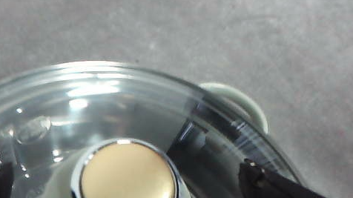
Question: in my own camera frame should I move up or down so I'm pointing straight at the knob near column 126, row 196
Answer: Head down to aim at the knob near column 126, row 196.

